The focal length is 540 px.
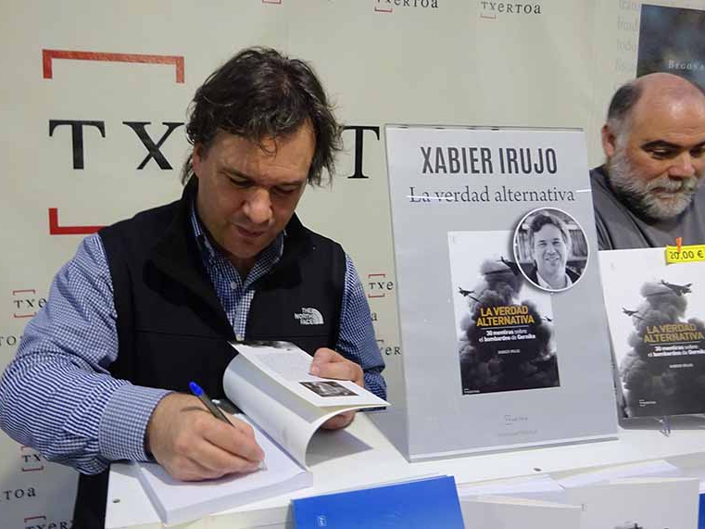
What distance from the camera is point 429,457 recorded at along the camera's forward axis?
71 cm

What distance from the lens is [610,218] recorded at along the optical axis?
43.0 inches

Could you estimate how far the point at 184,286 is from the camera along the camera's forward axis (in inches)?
41.6

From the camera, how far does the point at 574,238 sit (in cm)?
78

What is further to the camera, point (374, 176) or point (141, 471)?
point (374, 176)

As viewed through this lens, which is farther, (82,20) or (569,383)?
(82,20)

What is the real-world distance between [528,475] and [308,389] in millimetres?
297

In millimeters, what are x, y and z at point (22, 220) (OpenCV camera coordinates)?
(-899, -119, 1455)

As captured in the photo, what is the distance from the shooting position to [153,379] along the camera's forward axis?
1092mm

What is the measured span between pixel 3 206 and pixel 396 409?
121 cm

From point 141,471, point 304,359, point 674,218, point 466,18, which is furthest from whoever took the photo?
point 466,18

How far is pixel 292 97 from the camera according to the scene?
989 millimetres

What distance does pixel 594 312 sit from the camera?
78 centimetres

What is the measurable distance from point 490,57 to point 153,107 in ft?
3.47

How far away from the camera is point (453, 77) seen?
1730 millimetres

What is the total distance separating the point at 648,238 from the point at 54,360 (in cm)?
109

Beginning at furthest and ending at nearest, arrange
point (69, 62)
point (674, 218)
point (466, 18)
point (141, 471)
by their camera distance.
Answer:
1. point (466, 18)
2. point (69, 62)
3. point (674, 218)
4. point (141, 471)

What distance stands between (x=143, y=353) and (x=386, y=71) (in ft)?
3.67

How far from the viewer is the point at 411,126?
29.1 inches

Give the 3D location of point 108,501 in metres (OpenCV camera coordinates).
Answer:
(-0.27, 0.26, 0.60)

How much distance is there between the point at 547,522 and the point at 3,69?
160 cm

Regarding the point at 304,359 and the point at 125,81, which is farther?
the point at 125,81

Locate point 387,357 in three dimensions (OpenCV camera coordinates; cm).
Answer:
(12, 31, 180)
